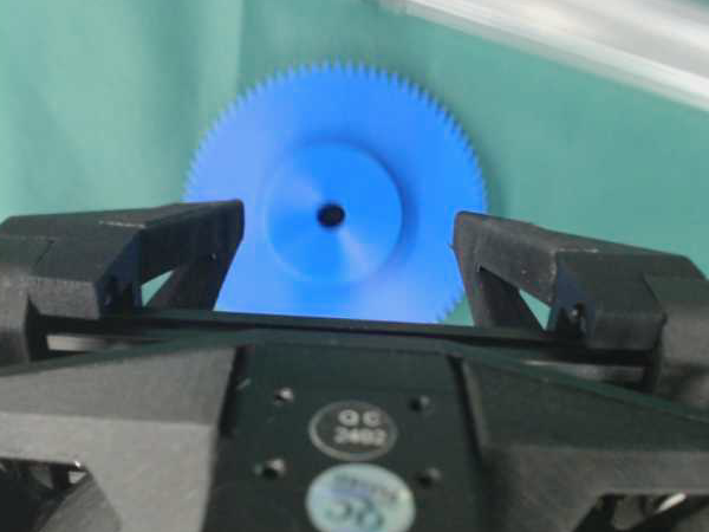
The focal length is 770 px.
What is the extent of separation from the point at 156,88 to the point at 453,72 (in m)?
0.109

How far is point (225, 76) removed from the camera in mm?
284

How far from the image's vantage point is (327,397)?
89 mm

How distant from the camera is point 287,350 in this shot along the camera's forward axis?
0.097m

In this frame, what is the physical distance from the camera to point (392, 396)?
0.296 feet

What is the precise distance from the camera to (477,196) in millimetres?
280

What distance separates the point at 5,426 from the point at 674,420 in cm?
7.8

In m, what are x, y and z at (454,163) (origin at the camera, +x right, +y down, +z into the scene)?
(0.036, -0.037, 0.278)

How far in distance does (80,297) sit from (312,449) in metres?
0.049

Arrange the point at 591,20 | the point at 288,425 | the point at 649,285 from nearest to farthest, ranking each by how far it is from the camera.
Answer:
the point at 288,425
the point at 649,285
the point at 591,20

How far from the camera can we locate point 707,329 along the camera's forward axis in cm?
11.5

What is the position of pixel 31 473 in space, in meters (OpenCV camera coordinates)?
(-0.043, 0.028, 0.101)

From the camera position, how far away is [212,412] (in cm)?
8.7

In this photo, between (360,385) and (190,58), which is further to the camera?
(190,58)

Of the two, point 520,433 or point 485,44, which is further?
point 485,44

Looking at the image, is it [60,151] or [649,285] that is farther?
[60,151]

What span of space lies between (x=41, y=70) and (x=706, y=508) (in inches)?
10.55

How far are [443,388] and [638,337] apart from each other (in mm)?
42

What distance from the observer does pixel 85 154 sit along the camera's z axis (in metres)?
0.289

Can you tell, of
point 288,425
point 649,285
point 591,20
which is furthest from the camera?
point 591,20

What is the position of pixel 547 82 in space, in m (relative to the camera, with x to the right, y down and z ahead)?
(0.069, -0.066, 0.275)

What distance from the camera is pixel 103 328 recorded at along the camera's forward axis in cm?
12.0
